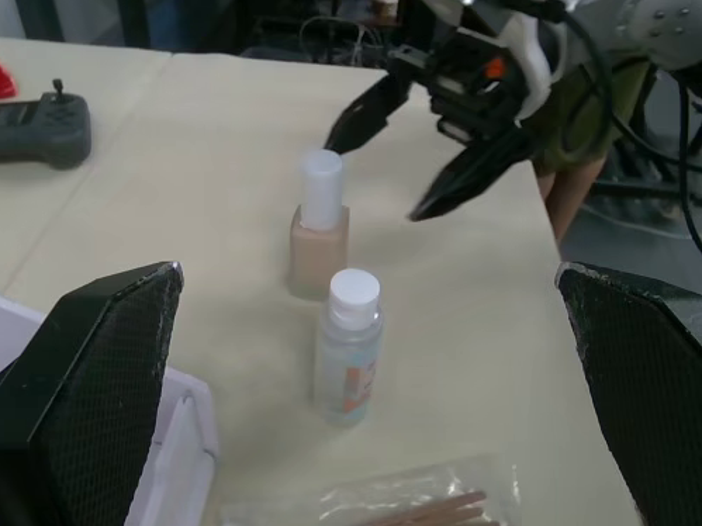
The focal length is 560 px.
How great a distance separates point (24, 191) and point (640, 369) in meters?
0.482

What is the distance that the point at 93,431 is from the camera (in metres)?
0.066

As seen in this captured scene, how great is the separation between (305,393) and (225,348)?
0.060 metres

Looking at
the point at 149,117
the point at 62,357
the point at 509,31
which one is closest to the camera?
the point at 62,357

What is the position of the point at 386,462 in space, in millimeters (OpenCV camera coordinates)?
(19, 107, 305)

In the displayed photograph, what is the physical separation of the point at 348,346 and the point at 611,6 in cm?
24.4

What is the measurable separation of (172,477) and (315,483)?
0.087 meters

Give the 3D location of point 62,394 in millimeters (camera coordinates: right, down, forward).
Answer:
(-32, 14, 60)

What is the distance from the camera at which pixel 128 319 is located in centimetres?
7.6

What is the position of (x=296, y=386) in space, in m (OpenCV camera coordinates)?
(-0.033, 0.073, 0.334)

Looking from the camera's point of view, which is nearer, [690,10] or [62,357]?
[62,357]

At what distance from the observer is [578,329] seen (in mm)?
98

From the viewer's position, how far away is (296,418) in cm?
31.9

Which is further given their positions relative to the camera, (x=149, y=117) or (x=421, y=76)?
(x=149, y=117)

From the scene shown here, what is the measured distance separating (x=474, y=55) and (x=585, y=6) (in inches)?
2.92

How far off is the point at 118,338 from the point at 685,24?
0.352 m

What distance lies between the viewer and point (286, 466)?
0.298 m

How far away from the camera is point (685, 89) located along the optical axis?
1.166 feet

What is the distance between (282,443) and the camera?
0.307 metres

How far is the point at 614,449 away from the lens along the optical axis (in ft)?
0.285

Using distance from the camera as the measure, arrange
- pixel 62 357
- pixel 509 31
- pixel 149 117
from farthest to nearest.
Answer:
pixel 149 117, pixel 509 31, pixel 62 357

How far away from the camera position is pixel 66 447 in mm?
60

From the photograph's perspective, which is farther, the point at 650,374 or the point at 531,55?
the point at 531,55
